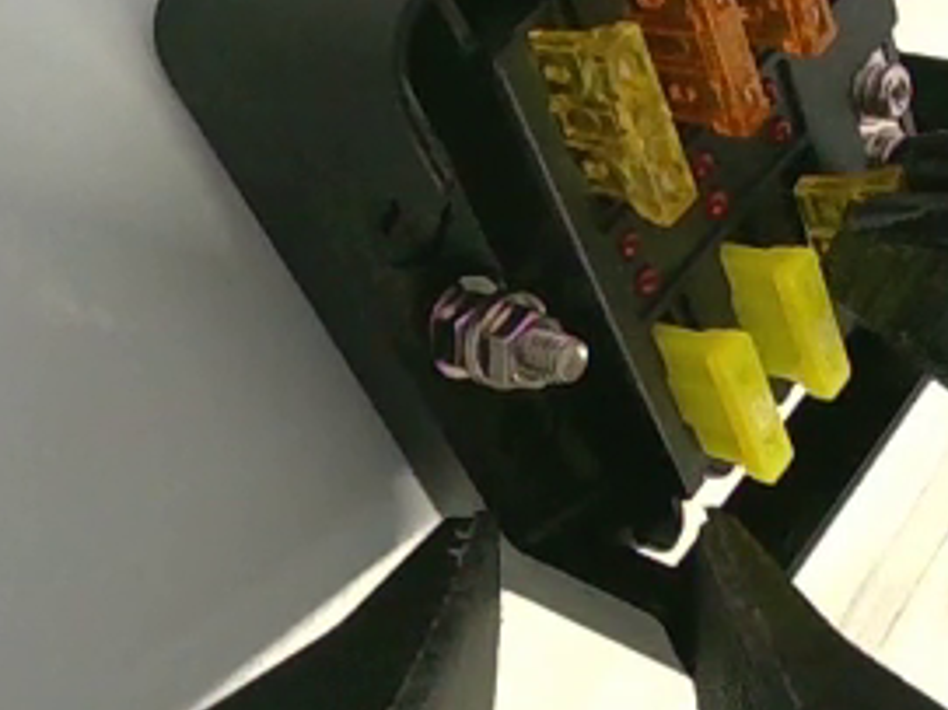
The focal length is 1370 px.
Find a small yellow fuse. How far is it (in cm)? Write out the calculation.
Position in the image: (606, 99)
Edges: (583, 32), (647, 217)
Apparent span = sqrt((647 - 583)**2 + (217 - 32)**2) = 196 px
Actual span ~ 1.9 cm
Depth = focal length * actual span / apparent span = 1370 * 1.9 / 196 = 13.3 cm
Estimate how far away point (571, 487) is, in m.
0.144
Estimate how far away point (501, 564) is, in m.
0.146
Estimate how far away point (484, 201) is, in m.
0.125
